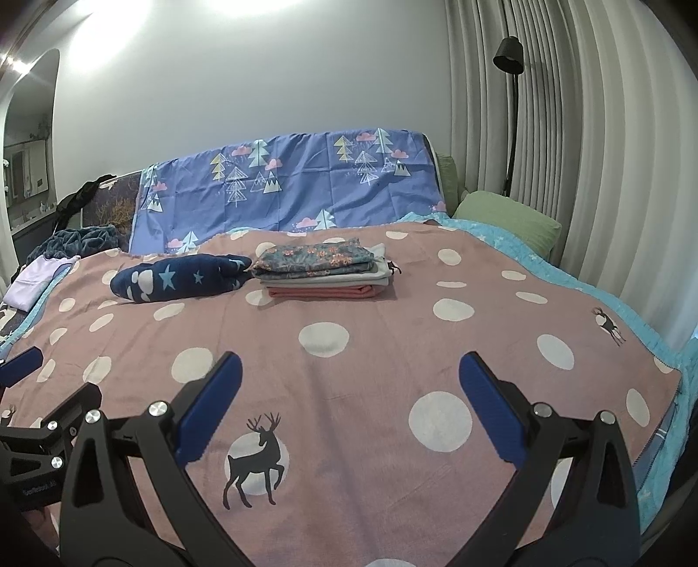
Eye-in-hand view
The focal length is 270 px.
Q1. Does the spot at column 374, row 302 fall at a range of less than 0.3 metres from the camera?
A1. No

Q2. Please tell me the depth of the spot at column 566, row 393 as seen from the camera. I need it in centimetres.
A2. 21.2

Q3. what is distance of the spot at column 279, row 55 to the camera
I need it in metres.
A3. 1.048

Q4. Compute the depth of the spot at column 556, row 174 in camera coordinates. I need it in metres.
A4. 0.764

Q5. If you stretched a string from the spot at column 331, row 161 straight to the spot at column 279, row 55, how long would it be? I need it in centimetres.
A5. 74.0

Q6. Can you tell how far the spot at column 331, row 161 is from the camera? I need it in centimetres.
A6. 115.2

